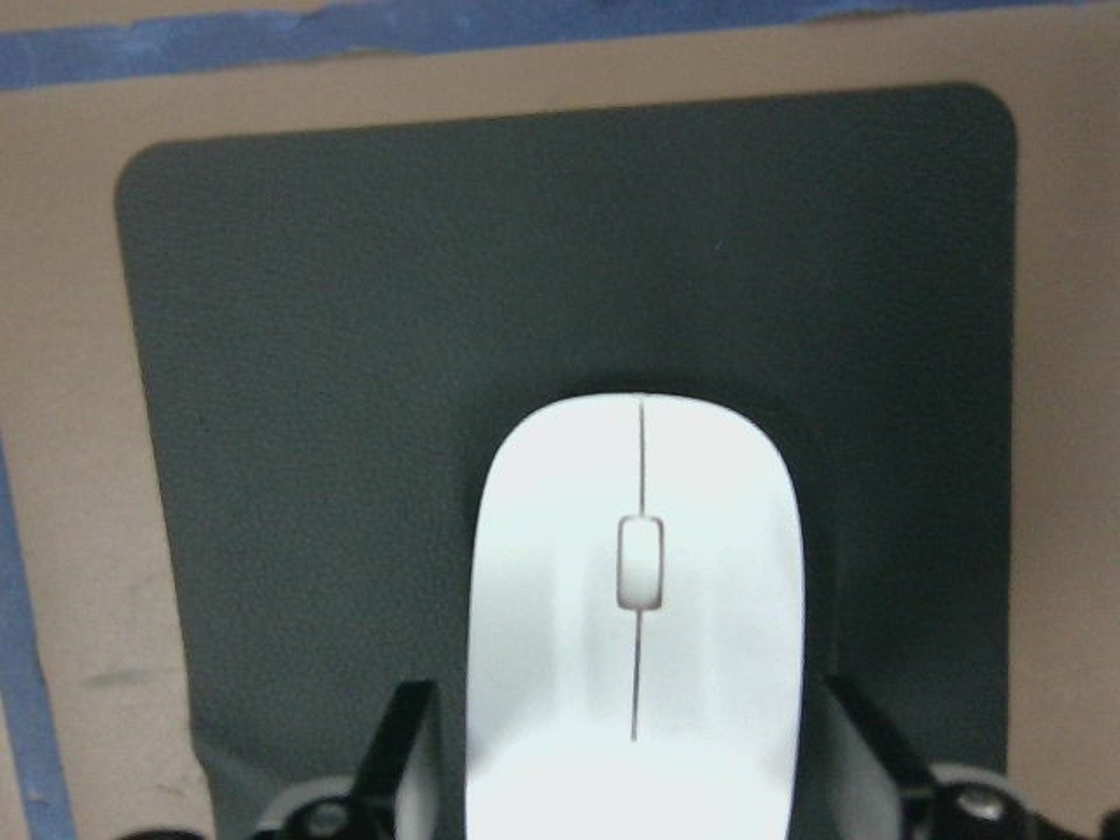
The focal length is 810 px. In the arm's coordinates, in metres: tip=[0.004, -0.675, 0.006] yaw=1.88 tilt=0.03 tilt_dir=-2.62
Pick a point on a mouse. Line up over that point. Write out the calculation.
Mouse: at (636, 639)
Spot straight below the gripper: (624, 715)
Gap right in the picture ≈ 0.002 m
Gap up in the picture ≈ 0.022 m
Picture right, in the arm's axes = (cos(yaw), sin(yaw)) = (cos(1.88), sin(1.88)) = (-0.304, 0.953)
Picture up, in the arm's axes = (-sin(yaw), cos(yaw)) = (-0.953, -0.304)
Move = gap right · picture right + gap up · picture up = 0.002 · (-0.304, 0.953) + 0.022 · (-0.953, -0.304) = (-0.022, -0.005) m
Target = tip + move = (0.004, -0.675) + (-0.022, -0.005) = (-0.018, -0.680) m
Length of the move = √((-0.022)² + (-0.005)²) = 0.023 m
Already lined up (within 0.02 m)? 0.023 ≥ 0.02, so no
